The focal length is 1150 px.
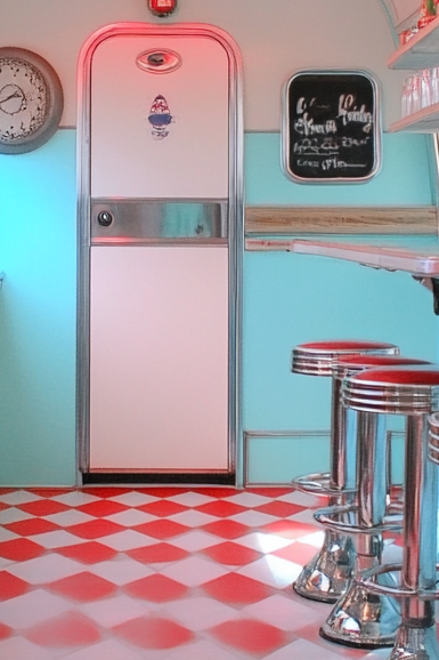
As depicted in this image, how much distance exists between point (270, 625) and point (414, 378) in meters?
1.13

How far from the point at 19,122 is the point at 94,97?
1.31 ft

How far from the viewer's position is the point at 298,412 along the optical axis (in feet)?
19.5

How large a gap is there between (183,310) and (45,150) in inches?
42.3

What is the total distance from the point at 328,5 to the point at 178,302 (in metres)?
1.69

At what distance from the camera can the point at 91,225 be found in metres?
5.82

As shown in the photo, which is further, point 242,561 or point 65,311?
point 65,311

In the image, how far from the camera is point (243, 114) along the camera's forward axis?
5.80 metres

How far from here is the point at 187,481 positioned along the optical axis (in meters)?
5.98

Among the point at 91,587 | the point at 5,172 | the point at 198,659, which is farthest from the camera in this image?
the point at 5,172

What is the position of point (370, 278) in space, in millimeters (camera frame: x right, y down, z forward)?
(760, -268, 5878)

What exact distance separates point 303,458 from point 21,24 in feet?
8.64

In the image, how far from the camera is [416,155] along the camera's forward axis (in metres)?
5.86

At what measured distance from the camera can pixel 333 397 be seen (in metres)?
4.22

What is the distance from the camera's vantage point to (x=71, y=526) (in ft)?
16.9

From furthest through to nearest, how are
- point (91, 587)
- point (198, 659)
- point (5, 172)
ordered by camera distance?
1. point (5, 172)
2. point (91, 587)
3. point (198, 659)

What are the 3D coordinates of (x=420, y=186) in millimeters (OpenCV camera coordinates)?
(1020, -732, 5877)

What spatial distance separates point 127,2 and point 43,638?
3.28 m

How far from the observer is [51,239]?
5.79 meters

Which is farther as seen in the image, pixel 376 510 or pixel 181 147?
pixel 181 147

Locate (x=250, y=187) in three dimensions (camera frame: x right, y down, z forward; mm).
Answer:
(157, -725, 5841)

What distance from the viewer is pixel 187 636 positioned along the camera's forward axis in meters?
3.82

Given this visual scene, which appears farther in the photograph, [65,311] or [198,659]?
[65,311]
